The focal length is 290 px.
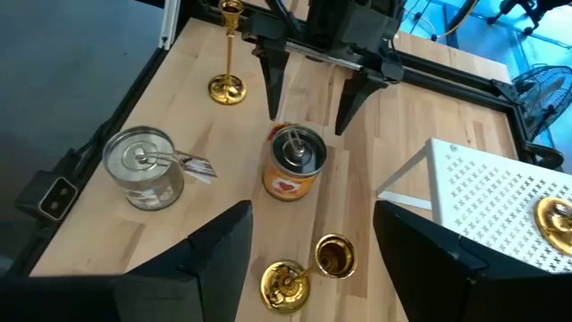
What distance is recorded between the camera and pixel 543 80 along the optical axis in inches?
55.11

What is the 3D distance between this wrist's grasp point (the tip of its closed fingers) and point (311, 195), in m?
0.343

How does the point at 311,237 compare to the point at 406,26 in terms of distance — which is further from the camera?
the point at 406,26

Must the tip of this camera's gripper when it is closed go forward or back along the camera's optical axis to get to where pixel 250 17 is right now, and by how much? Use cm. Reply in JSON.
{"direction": "forward", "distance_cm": 16.6}

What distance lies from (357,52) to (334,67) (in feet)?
0.956

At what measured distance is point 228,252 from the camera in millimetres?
75

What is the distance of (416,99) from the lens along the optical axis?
0.611m

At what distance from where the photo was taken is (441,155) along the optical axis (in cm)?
33.6

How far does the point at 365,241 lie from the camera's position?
43.1cm

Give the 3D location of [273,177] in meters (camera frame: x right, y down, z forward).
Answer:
(-0.024, 0.023, 0.392)

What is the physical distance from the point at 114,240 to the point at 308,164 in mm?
263

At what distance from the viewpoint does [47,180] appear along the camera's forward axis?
12.79 inches

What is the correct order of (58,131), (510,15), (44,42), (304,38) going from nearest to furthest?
(304,38), (58,131), (44,42), (510,15)

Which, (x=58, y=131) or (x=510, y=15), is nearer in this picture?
(x=58, y=131)

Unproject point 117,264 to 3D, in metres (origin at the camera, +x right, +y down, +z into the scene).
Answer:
(-0.212, 0.126, 0.348)

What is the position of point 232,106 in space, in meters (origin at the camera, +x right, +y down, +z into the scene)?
(-0.102, -0.093, 0.500)

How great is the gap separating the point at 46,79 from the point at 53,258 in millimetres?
1479

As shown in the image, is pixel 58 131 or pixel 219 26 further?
pixel 58 131

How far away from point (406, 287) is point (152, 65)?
1.793 feet

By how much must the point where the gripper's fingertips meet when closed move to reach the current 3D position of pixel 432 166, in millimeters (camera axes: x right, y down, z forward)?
(151, -11, 221)

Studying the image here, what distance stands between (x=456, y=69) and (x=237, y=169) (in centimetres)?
56.5

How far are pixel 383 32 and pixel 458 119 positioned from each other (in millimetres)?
443

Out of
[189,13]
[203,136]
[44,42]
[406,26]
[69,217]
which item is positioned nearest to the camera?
[69,217]

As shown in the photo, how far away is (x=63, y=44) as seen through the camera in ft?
4.946

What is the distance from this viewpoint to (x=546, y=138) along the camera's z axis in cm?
205.0

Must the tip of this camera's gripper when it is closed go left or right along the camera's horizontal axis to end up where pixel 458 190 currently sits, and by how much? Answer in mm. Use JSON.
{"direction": "right", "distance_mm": 172}

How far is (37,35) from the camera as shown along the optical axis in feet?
4.924
